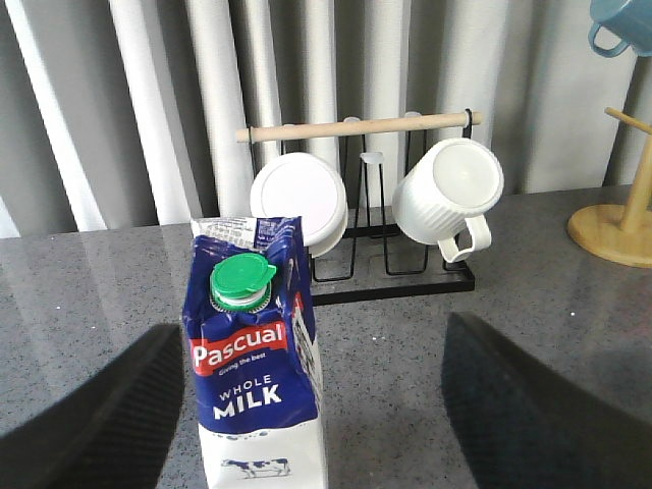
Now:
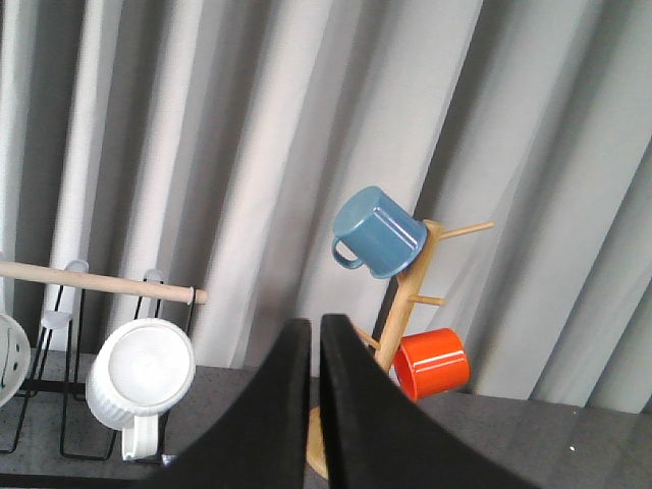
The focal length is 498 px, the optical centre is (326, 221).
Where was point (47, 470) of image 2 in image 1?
[379, 286]
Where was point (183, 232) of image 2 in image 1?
[412, 79]
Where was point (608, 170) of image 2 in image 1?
out of view
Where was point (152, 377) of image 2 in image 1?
[470, 185]
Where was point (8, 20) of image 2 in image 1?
out of view
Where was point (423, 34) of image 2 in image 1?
out of view
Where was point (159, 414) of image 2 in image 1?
[484, 213]
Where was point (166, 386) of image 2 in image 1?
[484, 190]
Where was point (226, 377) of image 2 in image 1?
hidden
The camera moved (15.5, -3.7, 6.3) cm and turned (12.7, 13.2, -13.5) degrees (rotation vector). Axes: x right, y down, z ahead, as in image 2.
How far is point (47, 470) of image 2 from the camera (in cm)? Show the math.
In image 1: (379, 286)
Lens distortion: small
With the camera's turn undone = (379, 286) rotated by (-12.7, -13.2, 13.5) degrees = (233, 401)
Parallax in x = 233 - 47 = 186 px
Pixels from centre = 233 - 326 = -93 px
Depth = (focal length * move right - pixels from centre * move ahead) / parallax = (498 * 15.5 - (-93) * 6.3) / 186 = (7719 - (-585.9)) / 186 = 8304.9 / 186 = 44.6 cm
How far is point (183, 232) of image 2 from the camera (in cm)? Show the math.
In image 1: (412, 79)
Lens distortion: small
With the camera's turn undone = (412, 79) rotated by (-12.7, -13.2, 13.5) degrees = (313, 203)
Parallax in x = 313 - 183 = 130 px
Pixels from centre = 313 - 326 = -13 px
Depth = (focal length * move right - pixels from centre * move ahead) / parallax = (498 * 15.5 - (-13) * 6.3) / 130 = (7719 - (-81.9)) / 130 = 7800.9 / 130 = 60.0 cm
